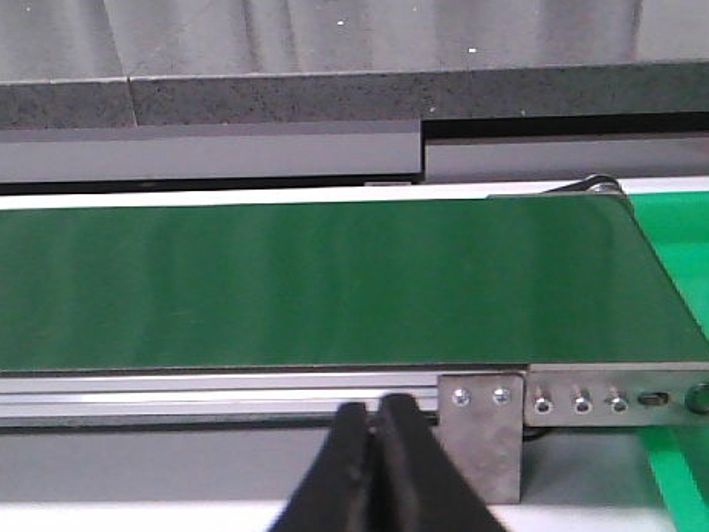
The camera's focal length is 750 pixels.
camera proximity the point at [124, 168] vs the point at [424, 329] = the point at [424, 329]
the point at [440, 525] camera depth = 0.078 metres
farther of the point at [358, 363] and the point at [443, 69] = the point at [443, 69]
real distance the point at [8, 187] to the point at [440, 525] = 0.634 metres
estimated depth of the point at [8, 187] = 0.632 metres
